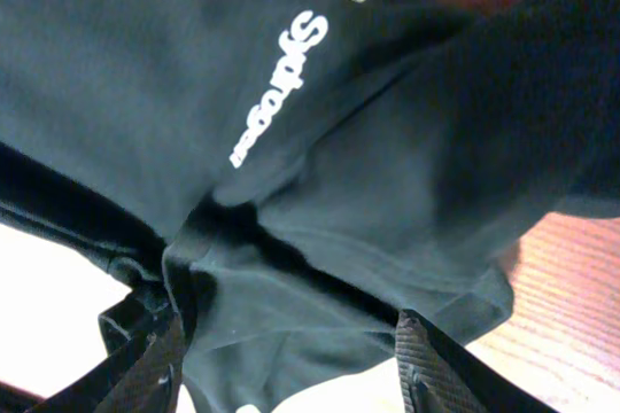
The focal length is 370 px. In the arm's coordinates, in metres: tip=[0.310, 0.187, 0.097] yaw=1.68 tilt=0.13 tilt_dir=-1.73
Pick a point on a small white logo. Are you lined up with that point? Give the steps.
Small white logo: at (302, 38)
Where the gripper would land: (309, 219)
Error right in the image ≈ -0.005 m
Error up in the image ≈ 0.073 m
Image right, in the arm's axes = (cos(yaw), sin(yaw)) = (cos(1.68), sin(1.68)) = (-0.109, 0.994)
Image up, in the arm's axes = (-sin(yaw), cos(yaw)) = (-0.994, -0.109)
Move = error right * image right + error up * image up = -0.005 * (-0.109, 0.994) + 0.073 * (-0.994, -0.109) = (-0.072, -0.013) m
Target = tip + move = (0.310, 0.187) + (-0.072, -0.013) = (0.238, 0.174) m
Length of the move = sqrt((-0.072)^2 + (-0.013)^2) = 0.073 m
Lined up (within 0.02 m)? 0.073 >= 0.02, so no
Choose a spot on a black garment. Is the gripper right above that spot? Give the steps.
Black garment: at (330, 224)
Where the gripper would land: (309, 219)
Error right in the image ≈ 0.009 m
Error up in the image ≈ -0.002 m
Image right, in the arm's axes = (cos(yaw), sin(yaw)) = (cos(1.68), sin(1.68)) = (-0.109, 0.994)
Image up, in the arm's axes = (-sin(yaw), cos(yaw)) = (-0.994, -0.109)
Move = error right * image right + error up * image up = 0.009 * (-0.109, 0.994) + (-0.002) * (-0.994, -0.109) = (0.001, 0.009) m
Target = tip + move = (0.310, 0.187) + (0.001, 0.009) = (0.311, 0.196) m
Length of the move = sqrt(0.001^2 + 0.009^2) = 0.009 m
Lined up (within 0.02 m)? 0.009 < 0.02, so yes
